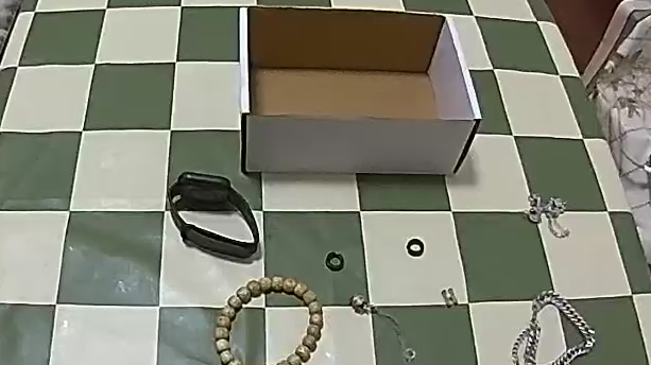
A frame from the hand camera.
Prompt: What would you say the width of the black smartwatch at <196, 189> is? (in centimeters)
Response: 6.8 cm

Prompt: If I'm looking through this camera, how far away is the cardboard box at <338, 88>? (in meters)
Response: 0.566 m

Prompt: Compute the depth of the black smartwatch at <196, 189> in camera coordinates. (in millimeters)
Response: 488 mm

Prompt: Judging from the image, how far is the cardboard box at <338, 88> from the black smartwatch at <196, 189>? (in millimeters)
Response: 171 mm

